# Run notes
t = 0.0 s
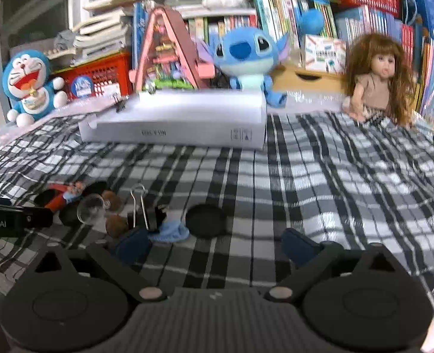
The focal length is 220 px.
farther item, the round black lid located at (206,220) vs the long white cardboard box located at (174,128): The long white cardboard box
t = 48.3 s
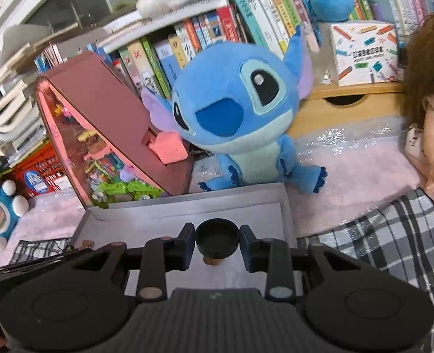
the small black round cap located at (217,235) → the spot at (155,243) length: 2.5 inches
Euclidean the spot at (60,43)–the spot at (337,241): 19.9 inches
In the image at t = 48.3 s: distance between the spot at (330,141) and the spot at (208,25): 9.8 inches
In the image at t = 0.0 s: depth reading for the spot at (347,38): 17.8 inches
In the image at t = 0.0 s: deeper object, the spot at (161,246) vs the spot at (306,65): The spot at (306,65)
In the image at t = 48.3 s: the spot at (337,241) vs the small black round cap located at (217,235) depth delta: 2.3 inches
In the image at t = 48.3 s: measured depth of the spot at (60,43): 10.4 inches
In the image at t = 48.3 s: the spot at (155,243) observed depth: 3.5 inches
